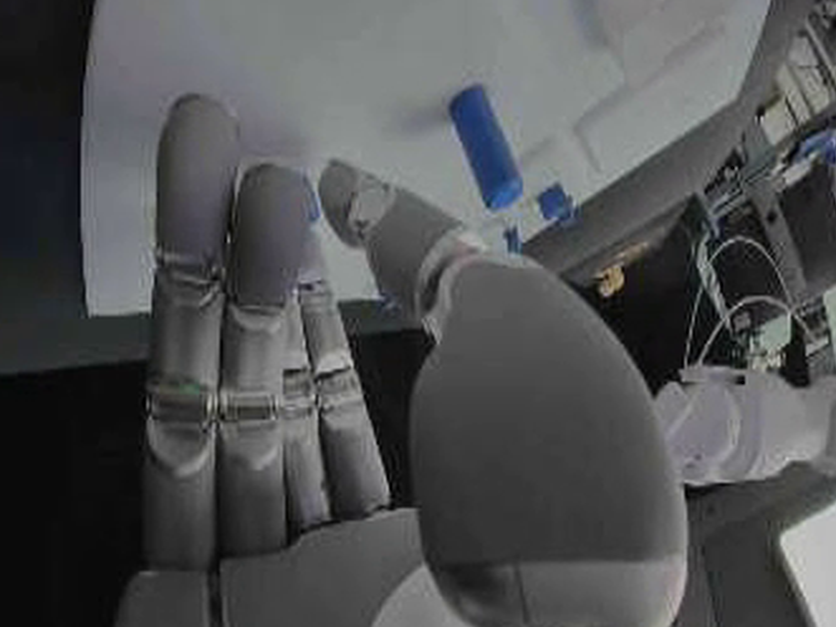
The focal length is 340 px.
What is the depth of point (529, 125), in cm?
16.8
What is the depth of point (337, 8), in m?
0.08
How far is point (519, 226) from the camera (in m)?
0.31
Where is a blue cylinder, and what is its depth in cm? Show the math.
Location: (496, 173)
Opposite edges: (464, 92), (507, 203)
Size in pixels = sqrt((507 - 464)^2 + (203 - 92)^2) = 119 px
Physical size ≈ 3.9 cm
Distance from the camera = focal length * physical size / size in pixels = 340 * 3.9 / 119 = 11.1 cm
